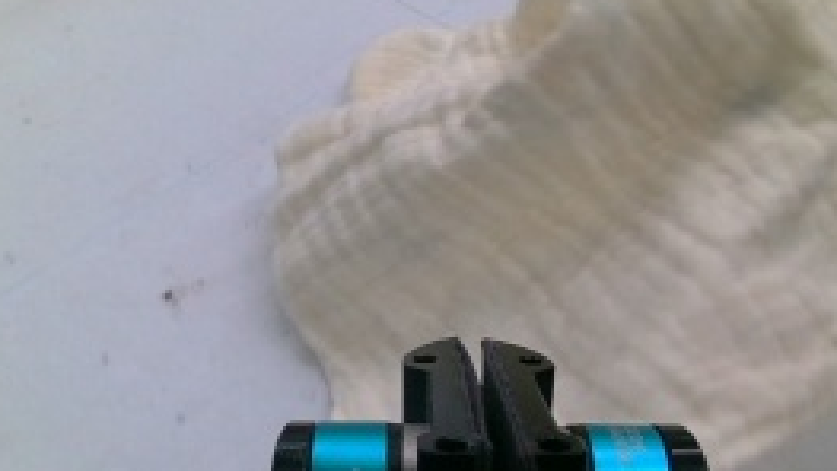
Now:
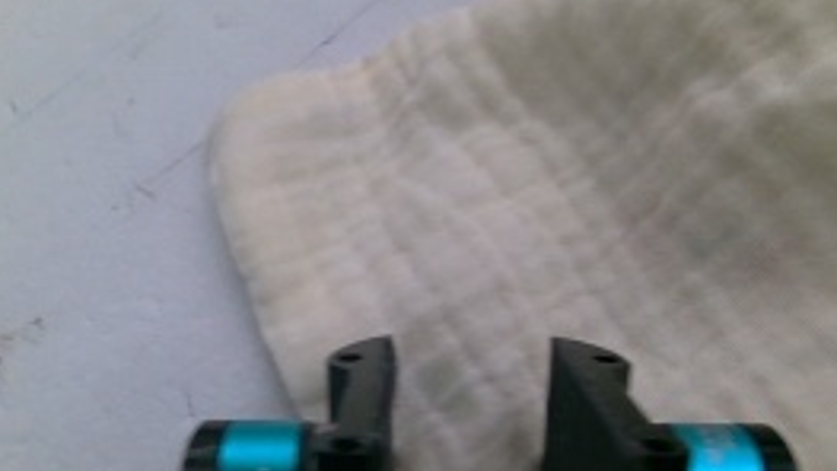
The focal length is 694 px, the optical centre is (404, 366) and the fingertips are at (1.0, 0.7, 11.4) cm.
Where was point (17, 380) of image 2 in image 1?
[189, 313]
